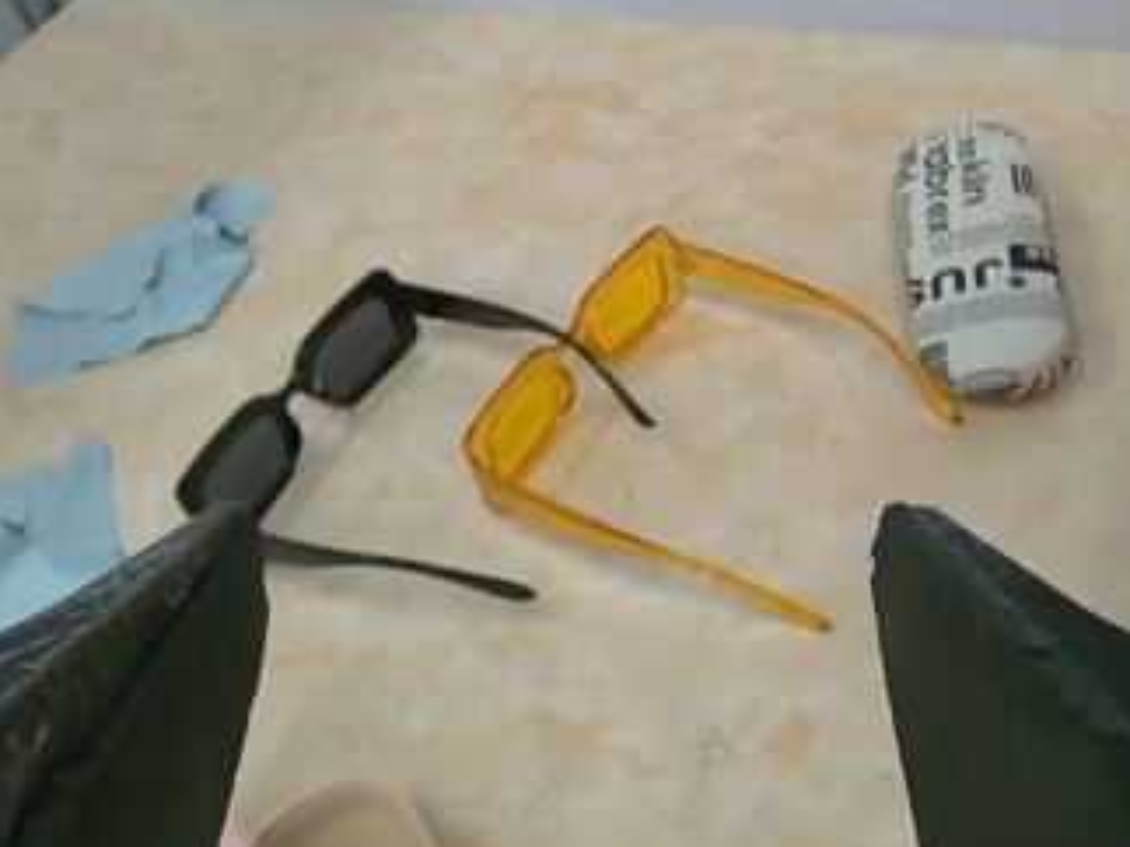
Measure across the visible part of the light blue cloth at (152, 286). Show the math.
Physical size ≈ 14.6 cm
Edge pixels: (11, 372), (260, 222)
Size in the image = √((260 - 11)² + (372 - 222)²) = 291 px
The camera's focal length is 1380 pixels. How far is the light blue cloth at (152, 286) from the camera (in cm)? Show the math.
Distance from the camera = focal length · physical size / size in the image = 1380 · 14.6 / 291 = 69.2 cm
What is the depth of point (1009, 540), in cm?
50.2
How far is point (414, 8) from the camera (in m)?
0.87
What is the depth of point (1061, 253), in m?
0.60
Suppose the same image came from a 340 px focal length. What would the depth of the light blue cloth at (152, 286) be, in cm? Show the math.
Distance from the camera = focal length · physical size / size in the image = 340 · 14.6 / 291 = 17.1 cm
